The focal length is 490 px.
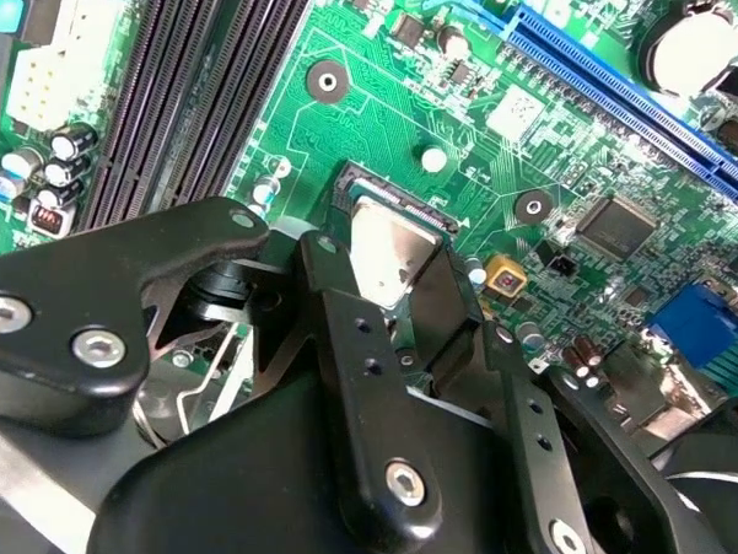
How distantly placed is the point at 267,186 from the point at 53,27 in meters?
0.07

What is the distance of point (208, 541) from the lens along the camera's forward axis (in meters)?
0.05

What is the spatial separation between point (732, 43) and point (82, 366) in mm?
163

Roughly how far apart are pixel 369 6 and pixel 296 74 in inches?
1.04

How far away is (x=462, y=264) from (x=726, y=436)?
0.08 metres

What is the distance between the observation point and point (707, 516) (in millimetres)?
134

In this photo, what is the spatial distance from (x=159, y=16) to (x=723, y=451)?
0.19 metres

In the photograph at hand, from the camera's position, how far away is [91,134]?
0.14 meters

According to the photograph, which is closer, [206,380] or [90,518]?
[90,518]

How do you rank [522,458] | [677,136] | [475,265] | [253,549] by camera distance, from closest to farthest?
[253,549] → [522,458] → [677,136] → [475,265]

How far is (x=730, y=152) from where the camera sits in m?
0.14

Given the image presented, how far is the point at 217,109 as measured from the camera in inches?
5.31

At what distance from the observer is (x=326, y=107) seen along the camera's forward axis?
141 mm

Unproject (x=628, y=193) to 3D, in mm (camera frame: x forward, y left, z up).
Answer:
(155, -83, 27)

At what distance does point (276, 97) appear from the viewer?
0.14 metres

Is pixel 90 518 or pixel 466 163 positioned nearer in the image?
pixel 90 518

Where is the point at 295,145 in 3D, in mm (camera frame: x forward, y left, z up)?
(147, 22, 40)

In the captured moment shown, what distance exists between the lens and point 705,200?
0.16 m

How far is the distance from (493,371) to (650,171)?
0.09 m

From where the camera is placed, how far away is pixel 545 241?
0.16 metres

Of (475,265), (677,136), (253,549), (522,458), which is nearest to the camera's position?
(253,549)

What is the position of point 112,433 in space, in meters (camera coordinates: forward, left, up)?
(0.066, 0.035, -0.022)

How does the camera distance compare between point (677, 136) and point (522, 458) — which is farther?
point (677, 136)
